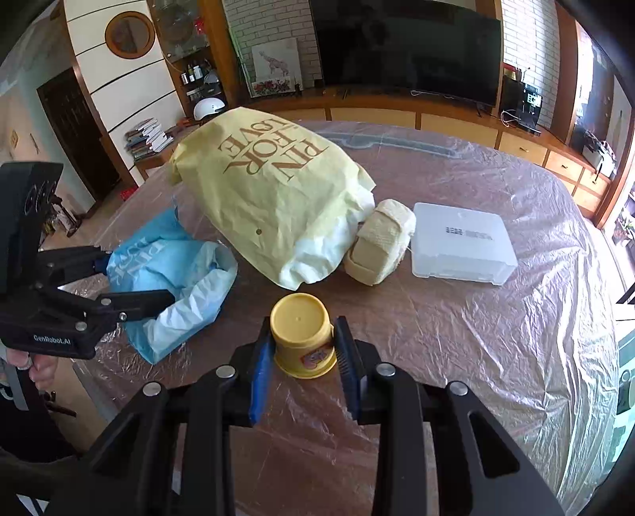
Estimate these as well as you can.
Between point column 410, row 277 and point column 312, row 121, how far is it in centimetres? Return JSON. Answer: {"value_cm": 33.0}
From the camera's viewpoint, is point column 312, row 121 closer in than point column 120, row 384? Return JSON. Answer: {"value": false}
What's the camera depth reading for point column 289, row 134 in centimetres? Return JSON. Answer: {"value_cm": 13.5}
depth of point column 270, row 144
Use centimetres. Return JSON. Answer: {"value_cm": 12.9}
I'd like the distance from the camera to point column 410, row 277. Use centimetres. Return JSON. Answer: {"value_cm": 16.3}
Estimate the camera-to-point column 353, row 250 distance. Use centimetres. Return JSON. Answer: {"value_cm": 13.8}
